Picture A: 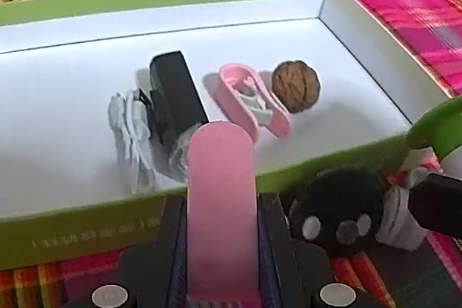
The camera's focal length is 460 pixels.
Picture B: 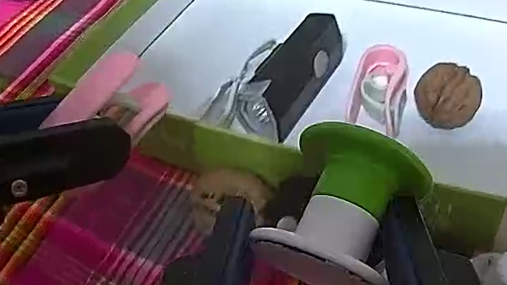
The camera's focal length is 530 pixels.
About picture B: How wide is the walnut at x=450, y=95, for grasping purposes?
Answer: Roughly 1.1 inches.
